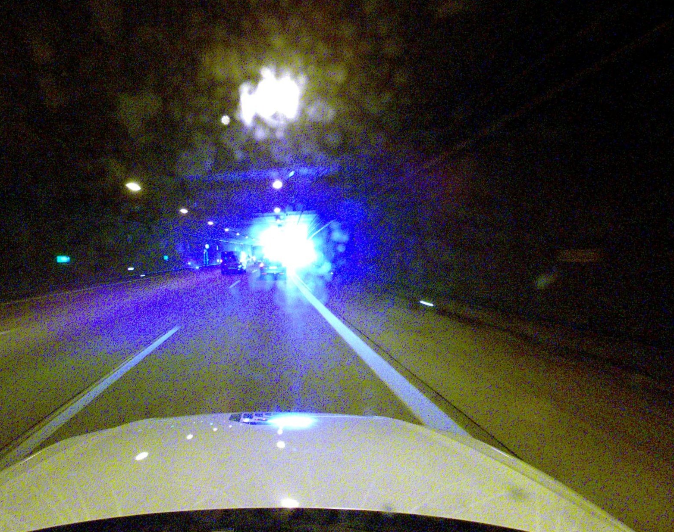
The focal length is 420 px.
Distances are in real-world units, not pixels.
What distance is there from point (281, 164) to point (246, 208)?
16.8 metres

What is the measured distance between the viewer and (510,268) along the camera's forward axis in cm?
992

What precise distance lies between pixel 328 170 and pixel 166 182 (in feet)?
26.6

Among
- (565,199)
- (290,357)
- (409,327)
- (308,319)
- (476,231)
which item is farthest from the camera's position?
(476,231)

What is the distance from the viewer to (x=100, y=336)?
293 inches

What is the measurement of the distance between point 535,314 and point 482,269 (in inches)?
86.0

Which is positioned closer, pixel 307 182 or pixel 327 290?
pixel 327 290

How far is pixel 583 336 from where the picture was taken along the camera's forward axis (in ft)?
24.8

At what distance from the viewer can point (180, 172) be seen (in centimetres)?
1647

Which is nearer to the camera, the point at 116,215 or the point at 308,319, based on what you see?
the point at 308,319

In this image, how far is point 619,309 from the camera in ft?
23.5

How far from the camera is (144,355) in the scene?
6.08 metres

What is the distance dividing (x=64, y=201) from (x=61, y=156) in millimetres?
9540

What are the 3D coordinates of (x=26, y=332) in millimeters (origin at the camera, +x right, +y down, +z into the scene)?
(-6408, 1377, 7672)

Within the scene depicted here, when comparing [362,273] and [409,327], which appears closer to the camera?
[409,327]

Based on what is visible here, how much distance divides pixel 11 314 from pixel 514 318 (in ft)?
40.9

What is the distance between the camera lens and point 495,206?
1032cm

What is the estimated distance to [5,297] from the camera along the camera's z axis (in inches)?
537

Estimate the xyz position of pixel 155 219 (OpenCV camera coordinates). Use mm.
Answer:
(-15484, -3920, 33498)

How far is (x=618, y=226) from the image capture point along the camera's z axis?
7.07m

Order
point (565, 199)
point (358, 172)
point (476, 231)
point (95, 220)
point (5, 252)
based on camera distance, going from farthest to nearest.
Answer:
point (95, 220), point (358, 172), point (5, 252), point (476, 231), point (565, 199)

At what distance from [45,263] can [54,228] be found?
1.93m

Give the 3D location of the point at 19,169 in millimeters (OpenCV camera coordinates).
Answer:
(-11421, -3440, 13158)
